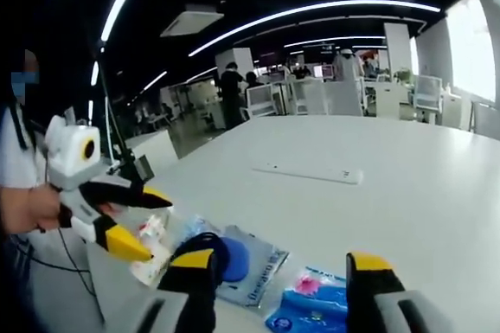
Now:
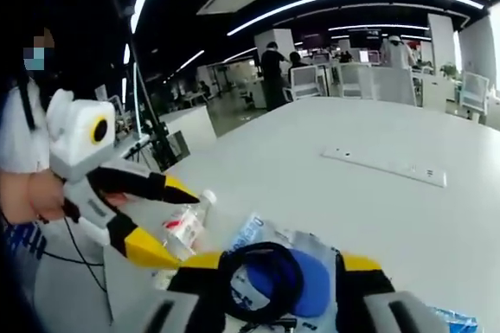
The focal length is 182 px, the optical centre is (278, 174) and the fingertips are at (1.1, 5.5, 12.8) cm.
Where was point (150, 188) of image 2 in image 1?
[130, 197]
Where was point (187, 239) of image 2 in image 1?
[154, 237]
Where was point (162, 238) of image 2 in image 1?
[137, 235]
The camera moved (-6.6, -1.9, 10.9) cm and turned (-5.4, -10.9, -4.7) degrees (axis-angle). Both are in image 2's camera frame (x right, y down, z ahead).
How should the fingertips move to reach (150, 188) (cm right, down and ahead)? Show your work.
In image 1: (130, 197)
Lens distortion: too large to triangulate
Depth ≈ 16.8 cm
Right of the camera ≈ -14.5 cm
Down from the camera ≈ 1.6 cm
Offset = (right, down, depth) - fingertips = (-14.5, 1.6, 16.8) - (1.1, 5.5, 12.8) = (-15.6, -3.9, 4.0) cm
If I closed now, would that point be between the fingertips? no
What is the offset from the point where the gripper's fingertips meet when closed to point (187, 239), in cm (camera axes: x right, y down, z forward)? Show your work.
In image 1: (154, 237)
Lens distortion: too large to triangulate
Depth ≈ 24.7 cm
Right of the camera ≈ -14.3 cm
Down from the camera ≈ 10.1 cm
Offset = (right, down, depth) - fingertips = (-14.3, 10.1, 24.7) - (1.1, 5.5, 12.8) = (-15.4, 4.6, 11.9) cm
If I closed now, would that point be between the fingertips? no
